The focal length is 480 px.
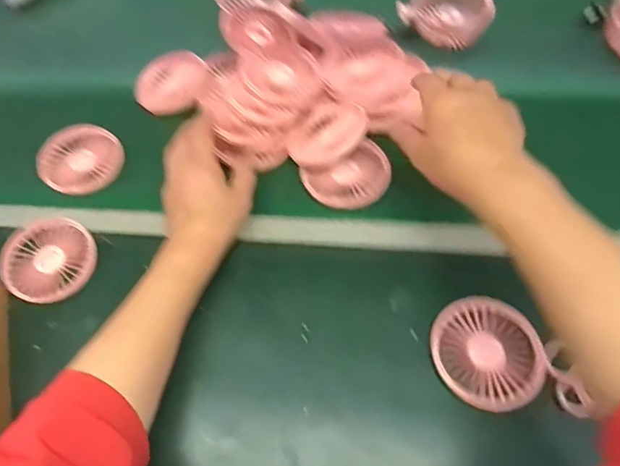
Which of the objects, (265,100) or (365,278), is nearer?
(365,278)

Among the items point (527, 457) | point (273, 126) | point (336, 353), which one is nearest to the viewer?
point (527, 457)

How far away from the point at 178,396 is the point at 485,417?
253 mm

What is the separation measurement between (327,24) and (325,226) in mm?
259

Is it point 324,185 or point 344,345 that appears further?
point 324,185

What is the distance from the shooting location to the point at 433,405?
39.8 centimetres

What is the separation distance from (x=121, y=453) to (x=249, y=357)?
5.74 inches

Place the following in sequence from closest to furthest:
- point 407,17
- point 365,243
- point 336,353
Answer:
point 336,353
point 365,243
point 407,17

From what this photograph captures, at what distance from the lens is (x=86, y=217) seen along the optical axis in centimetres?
48.0

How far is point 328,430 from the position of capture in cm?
39.8

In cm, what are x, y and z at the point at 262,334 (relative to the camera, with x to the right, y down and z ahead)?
(-4.2, 9.1, 42.6)

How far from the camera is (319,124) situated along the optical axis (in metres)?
0.544

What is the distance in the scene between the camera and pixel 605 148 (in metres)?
0.690

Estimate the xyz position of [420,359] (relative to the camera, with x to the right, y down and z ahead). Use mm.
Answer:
(95, 109, 417)

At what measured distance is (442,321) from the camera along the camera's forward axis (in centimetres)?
42.8

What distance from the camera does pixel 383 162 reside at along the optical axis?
50.1 centimetres

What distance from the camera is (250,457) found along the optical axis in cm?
39.2

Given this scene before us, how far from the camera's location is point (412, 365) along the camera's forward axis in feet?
1.360

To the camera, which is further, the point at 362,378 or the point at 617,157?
the point at 617,157

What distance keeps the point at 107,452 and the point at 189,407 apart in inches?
4.58

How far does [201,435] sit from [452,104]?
0.333m

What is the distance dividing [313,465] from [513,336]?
20.3 centimetres

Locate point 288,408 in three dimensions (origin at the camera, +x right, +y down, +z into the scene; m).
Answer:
(-0.019, 0.151, 0.406)
